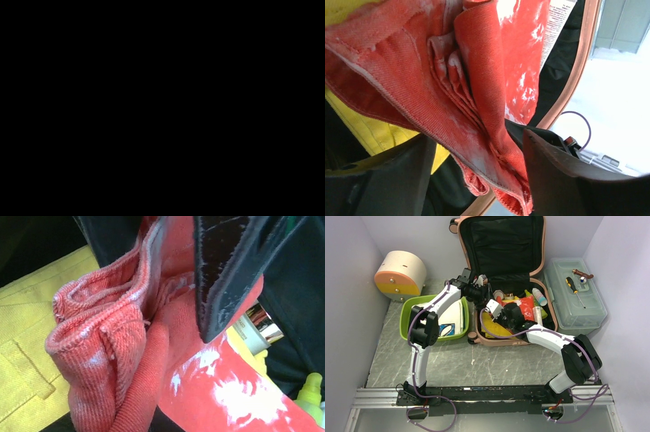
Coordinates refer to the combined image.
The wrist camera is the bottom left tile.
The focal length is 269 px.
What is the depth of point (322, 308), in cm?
28.8
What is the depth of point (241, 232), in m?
0.065
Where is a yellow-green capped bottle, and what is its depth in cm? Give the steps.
Location: (310, 393)
Opposite edges: (296, 398), (320, 398)
Size in the image = 320 − 296 = 24 px
Physical size ≈ 2.6 cm
Depth = focal length × physical size / size in the image = 269 × 2.6 / 24 = 29.1 cm
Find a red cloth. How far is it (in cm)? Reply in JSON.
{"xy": [111, 356], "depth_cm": 8.1}
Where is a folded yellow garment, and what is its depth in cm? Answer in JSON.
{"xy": [6, 381], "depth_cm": 17.5}
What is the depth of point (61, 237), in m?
0.209
